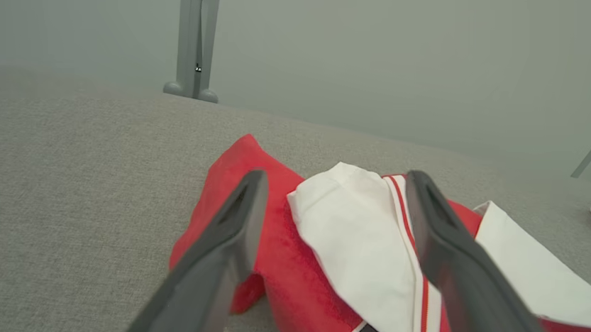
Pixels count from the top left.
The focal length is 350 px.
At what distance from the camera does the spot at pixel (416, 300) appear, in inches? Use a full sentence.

Along the camera's viewing axis, the spot at pixel (416, 300) is 8.0 inches out.

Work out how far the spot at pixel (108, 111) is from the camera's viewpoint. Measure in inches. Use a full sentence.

The spot at pixel (108, 111) has a depth from the camera of 14.0 inches.

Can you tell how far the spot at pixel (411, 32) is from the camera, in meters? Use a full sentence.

The spot at pixel (411, 32) is at a depth of 0.646 meters.

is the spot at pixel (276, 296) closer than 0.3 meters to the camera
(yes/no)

Yes.

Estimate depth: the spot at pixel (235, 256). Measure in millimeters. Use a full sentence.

From where the picture was taken, the spot at pixel (235, 256) is about 80 millimeters away.

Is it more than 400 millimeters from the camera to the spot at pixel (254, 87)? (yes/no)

Yes.

